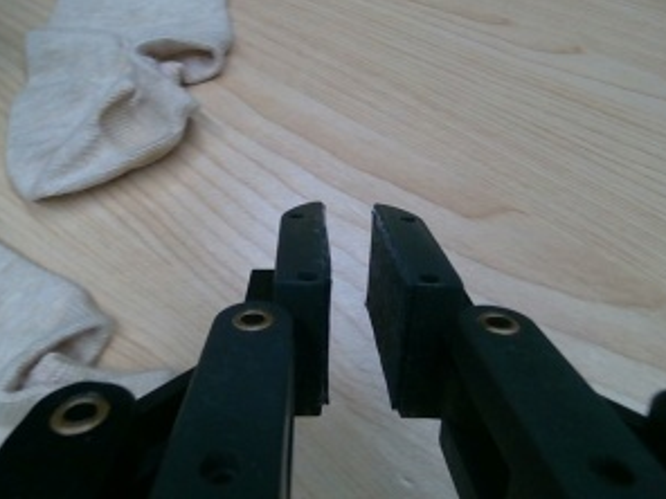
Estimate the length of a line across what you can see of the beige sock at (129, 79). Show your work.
Actual size ≈ 7.5 cm
Opposite edges: (28, 79), (205, 79)
Size in the image = 205 - 28 = 177 px
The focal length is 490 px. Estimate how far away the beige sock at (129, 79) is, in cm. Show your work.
Depth = focal length * actual size / size in the image = 490 * 7.5 / 177 = 20.8 cm
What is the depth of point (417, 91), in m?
0.192
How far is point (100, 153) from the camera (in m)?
0.173
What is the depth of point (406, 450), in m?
0.117
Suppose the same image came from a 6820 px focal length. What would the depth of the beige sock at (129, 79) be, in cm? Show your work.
Depth = focal length * actual size / size in the image = 6820 * 7.5 / 177 = 289.0 cm
